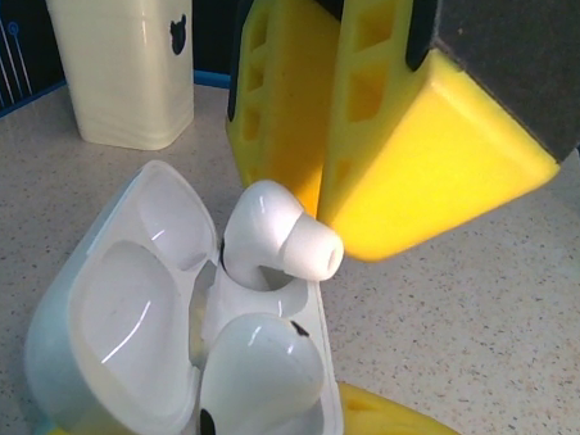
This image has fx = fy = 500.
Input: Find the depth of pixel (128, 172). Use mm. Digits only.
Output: 534
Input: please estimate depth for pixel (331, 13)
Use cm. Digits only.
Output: 12.6
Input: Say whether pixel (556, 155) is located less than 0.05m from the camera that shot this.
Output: no
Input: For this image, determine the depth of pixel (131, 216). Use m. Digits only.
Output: 0.072
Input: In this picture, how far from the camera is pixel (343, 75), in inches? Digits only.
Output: 3.6
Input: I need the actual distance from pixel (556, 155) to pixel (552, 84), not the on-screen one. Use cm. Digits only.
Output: 1.2
